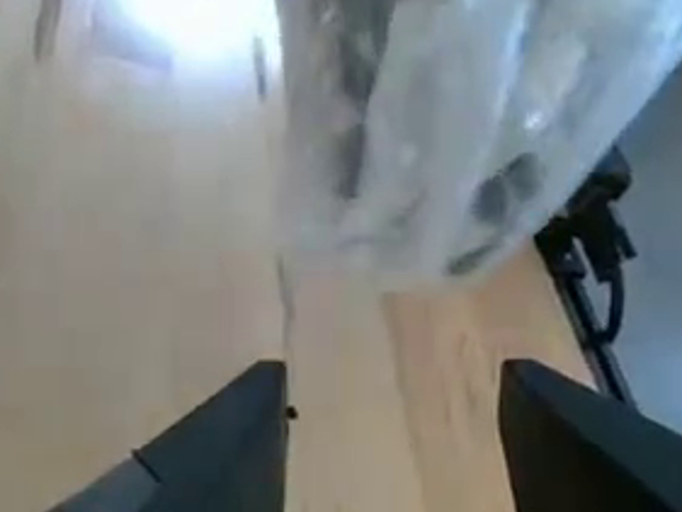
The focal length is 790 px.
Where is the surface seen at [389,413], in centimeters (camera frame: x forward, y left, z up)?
(29.9, -1.8, -6.0)

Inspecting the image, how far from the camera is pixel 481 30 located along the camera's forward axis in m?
0.176

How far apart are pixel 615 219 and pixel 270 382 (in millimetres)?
311

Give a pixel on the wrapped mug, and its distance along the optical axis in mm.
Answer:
(491,44), 177 mm

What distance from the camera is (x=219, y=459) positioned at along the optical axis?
0.075 m

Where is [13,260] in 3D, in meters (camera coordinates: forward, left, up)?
(0.285, 0.122, -0.002)

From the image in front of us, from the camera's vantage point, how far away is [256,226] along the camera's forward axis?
0.344m

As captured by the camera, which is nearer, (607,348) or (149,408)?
(149,408)

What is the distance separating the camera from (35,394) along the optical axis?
25.1 cm

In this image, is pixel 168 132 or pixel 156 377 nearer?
pixel 156 377

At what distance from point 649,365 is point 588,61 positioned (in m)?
1.418

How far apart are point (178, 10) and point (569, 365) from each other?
0.942ft

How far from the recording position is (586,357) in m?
0.362

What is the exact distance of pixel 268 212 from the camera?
0.353 metres

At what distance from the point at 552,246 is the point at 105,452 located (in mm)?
249

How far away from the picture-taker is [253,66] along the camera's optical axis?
0.434 m

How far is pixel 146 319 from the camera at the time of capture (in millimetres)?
288

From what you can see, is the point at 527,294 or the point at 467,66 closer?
the point at 467,66
